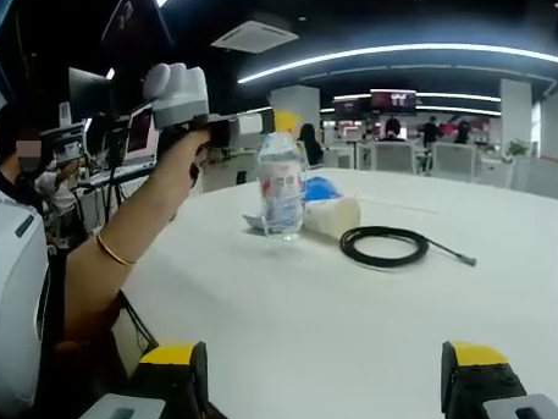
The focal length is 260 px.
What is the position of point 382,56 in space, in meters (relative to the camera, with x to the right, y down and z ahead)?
(1.963, -3.175, 4.286)

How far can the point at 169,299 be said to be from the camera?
282mm

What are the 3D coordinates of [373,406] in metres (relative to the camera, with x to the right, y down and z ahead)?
(0.059, 0.132, 0.128)

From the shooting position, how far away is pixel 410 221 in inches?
18.92

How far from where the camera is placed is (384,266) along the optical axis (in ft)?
1.022

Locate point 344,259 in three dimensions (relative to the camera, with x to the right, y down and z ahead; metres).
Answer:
(0.093, 0.070, 0.351)

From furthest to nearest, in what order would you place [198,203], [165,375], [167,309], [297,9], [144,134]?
[297,9]
[144,134]
[198,203]
[167,309]
[165,375]

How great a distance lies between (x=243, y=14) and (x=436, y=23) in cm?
278.8

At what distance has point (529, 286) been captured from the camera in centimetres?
20.3

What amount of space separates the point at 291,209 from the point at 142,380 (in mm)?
302

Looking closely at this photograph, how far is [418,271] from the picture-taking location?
0.956 ft

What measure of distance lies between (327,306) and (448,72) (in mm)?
6262

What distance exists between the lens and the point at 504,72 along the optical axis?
330.6 cm

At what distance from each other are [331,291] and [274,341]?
0.099 m

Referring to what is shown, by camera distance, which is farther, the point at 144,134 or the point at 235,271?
the point at 144,134

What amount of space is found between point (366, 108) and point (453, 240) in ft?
12.321

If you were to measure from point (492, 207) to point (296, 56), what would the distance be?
499.4 centimetres

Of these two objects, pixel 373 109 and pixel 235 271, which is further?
pixel 373 109

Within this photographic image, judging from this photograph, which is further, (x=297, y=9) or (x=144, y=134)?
(x=297, y=9)

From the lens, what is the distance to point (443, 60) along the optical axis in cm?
383.9

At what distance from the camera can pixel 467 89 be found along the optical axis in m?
4.114

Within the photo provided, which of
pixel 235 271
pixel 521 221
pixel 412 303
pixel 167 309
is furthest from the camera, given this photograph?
pixel 521 221

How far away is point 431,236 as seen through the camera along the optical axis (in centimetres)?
39.8
